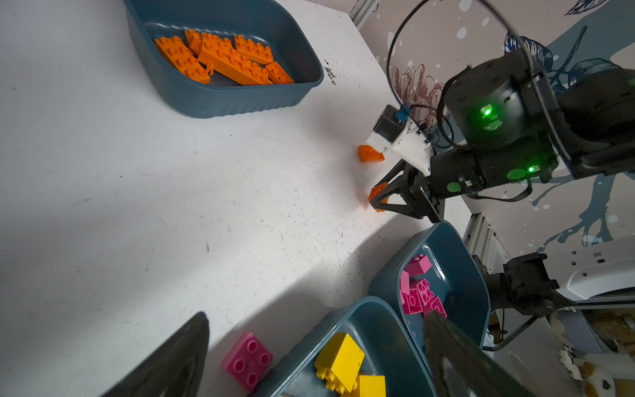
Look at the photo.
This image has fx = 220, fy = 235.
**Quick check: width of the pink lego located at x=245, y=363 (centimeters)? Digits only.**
3.5

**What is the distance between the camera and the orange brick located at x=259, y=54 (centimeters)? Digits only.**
37.1

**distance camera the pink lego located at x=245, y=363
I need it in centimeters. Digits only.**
19.6

